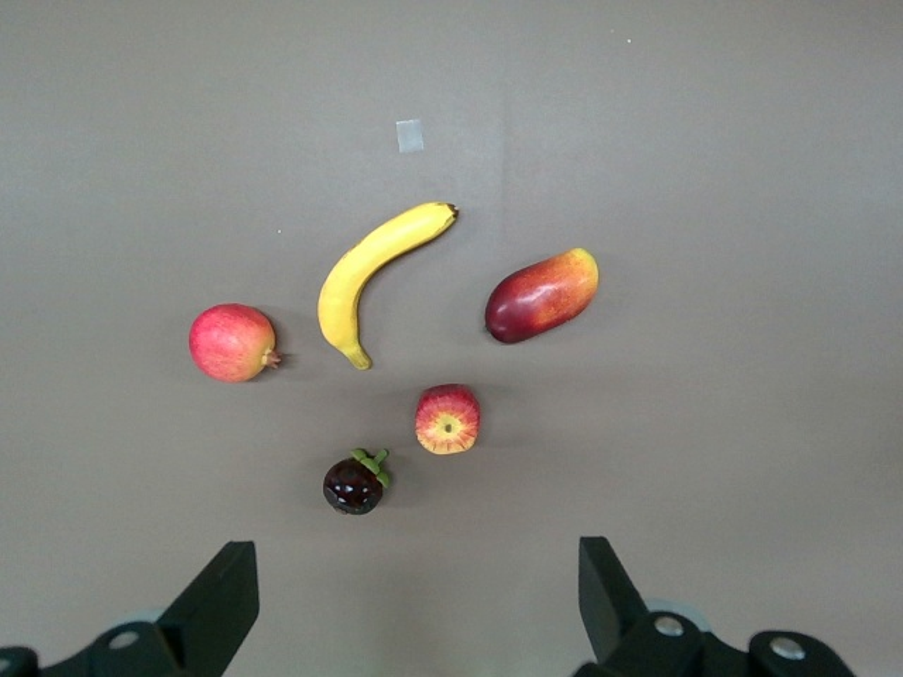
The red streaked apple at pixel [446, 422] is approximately 6.1 cm in width.
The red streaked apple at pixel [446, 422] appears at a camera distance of 52.3 cm.
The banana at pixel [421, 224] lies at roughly 51.6 cm from the camera.
